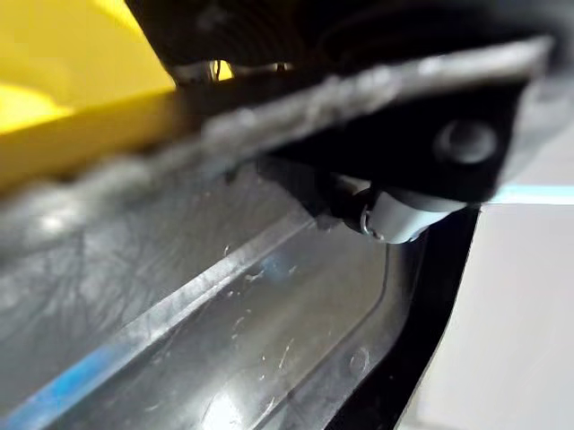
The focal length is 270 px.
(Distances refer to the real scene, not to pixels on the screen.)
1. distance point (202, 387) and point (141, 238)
60 millimetres
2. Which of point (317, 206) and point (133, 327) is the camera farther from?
point (317, 206)
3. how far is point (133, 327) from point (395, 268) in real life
133 millimetres
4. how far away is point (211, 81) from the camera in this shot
70 millimetres
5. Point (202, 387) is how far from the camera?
97 millimetres
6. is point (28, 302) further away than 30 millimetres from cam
yes
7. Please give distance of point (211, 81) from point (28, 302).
68 millimetres
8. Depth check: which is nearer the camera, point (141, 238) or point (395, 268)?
point (141, 238)
